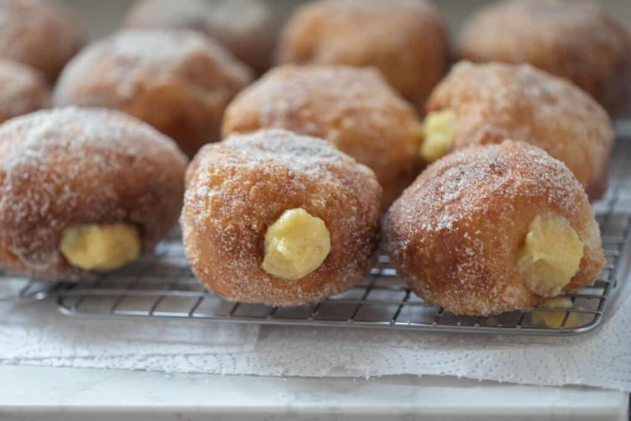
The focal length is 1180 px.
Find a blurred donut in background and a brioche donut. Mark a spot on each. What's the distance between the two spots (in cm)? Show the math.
Blurred donut in background: pixel (337, 117), depth ≈ 51.5 cm
Brioche donut: pixel (495, 232), depth ≈ 43.1 cm
Offset in the image plane ≈ 7.4 cm
Depth offset = 51.5 − 43.1 = 8.4 cm
Straight-line distance = √(offset in the image plane² + depth offset²) = √(7.4² + 8.4²) = 11.2 cm
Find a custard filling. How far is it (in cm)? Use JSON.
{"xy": [100, 245], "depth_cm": 49.1}
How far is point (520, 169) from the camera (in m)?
0.440
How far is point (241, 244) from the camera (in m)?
0.441
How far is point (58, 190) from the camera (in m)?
0.486
